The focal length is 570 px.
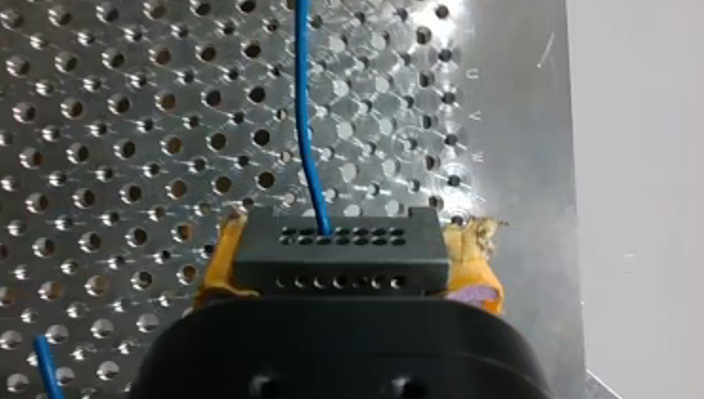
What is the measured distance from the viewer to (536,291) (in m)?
0.304

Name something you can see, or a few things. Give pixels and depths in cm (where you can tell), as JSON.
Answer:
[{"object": "black connector", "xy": [338, 247]}, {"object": "perforated table", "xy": [82, 114], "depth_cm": 27.1}, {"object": "blue cable", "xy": [304, 130]}]

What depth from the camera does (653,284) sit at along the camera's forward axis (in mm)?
330

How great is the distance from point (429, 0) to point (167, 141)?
14.6 cm

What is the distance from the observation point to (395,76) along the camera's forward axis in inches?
11.35

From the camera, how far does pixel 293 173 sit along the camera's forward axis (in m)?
0.285

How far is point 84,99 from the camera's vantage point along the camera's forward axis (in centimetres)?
27.1

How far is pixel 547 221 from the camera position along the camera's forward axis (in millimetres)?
303

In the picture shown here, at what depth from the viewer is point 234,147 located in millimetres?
280

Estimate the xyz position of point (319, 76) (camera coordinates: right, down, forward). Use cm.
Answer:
(-1.6, -6.0, 28.4)

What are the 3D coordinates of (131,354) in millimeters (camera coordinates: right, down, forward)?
(-109, 76, 280)

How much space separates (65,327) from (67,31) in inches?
5.52

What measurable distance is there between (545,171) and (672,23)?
0.369ft

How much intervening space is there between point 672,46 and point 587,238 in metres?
0.115

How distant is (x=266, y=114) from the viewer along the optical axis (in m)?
0.282
